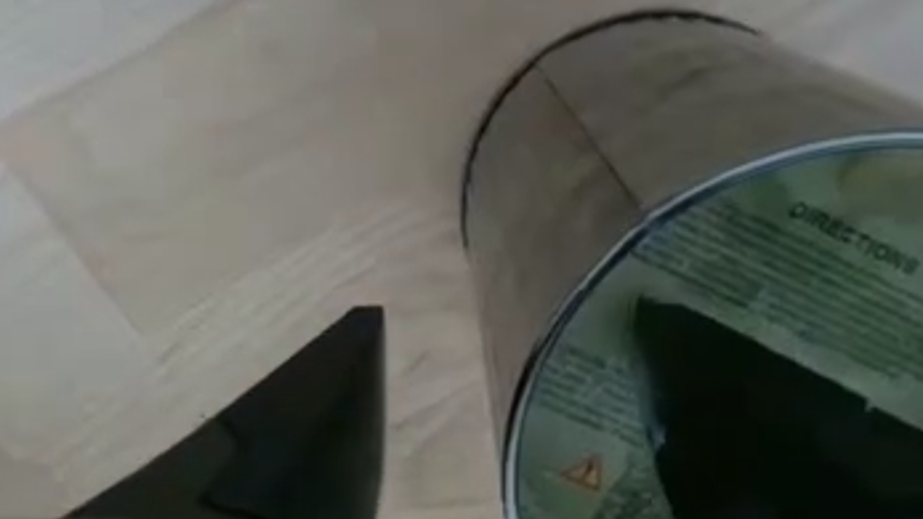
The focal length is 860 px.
Operator: How far must the end effector travel sideways and vertically to aim directly at the round warning label? Roughly is fine. Use a full sentence.
Robot: To center the round warning label on the tool axis, the gripper moves 4 cm to the right and 1 cm up.
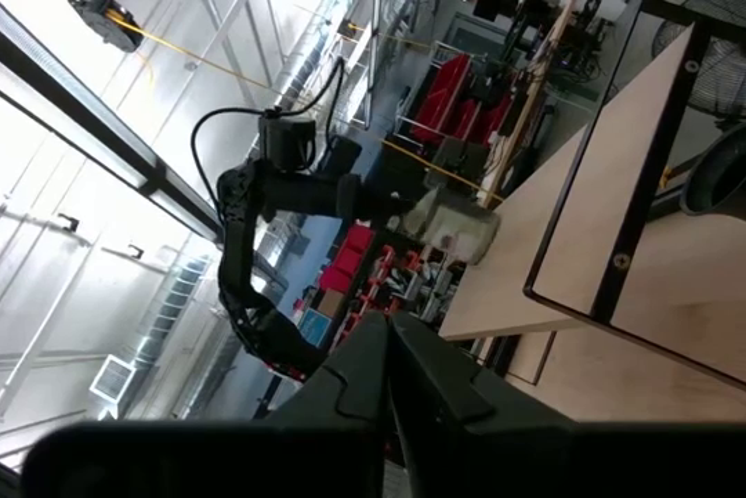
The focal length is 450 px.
Operator: How far must the end effector travel sideways and vertically to aim directly at the black frame rail near column 706, row 28? Roughly is fine. Use a full sentence.
Robot: To center the black frame rail near column 706, row 28 on the tool axis, the gripper moves 21 cm to the right and 9 cm up.
